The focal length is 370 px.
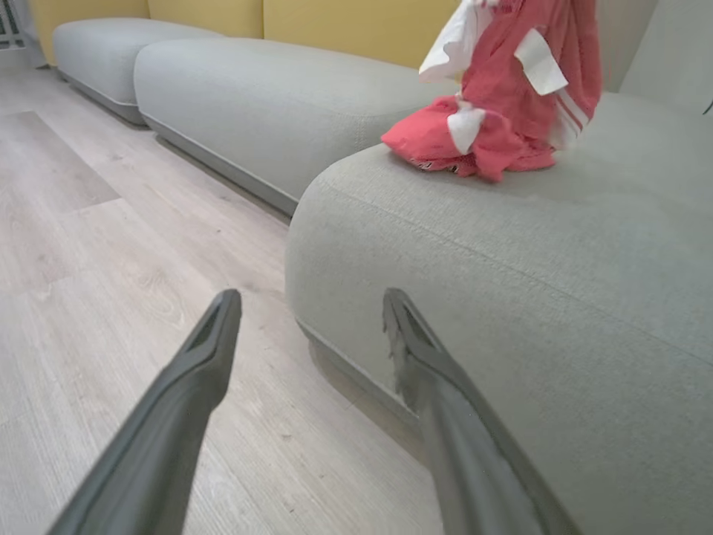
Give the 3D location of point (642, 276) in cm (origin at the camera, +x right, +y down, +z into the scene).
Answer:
(25.6, 0.8, 34.2)

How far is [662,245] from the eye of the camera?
0.367 metres

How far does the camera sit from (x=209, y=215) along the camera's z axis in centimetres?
99.7

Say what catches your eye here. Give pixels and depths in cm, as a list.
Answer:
- hanging garment [547, 53]: 35.9 cm
- crumpled garment [471, 144]: 40.5 cm

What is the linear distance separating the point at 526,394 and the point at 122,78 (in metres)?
1.738

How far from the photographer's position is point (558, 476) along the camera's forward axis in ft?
1.205

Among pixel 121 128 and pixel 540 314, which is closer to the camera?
pixel 540 314

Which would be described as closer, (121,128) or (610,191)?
(610,191)

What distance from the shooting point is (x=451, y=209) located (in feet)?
1.343

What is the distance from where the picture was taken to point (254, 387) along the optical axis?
594mm

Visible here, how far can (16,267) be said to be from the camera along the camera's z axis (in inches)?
28.78

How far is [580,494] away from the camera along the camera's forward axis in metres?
0.361

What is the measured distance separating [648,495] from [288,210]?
0.821 metres

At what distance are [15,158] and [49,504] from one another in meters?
1.324

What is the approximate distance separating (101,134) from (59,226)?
2.500 feet

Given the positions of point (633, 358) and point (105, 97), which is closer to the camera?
point (633, 358)

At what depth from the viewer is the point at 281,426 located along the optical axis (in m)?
0.549

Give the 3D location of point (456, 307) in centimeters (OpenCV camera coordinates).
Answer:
(9.9, 4.0, 37.7)
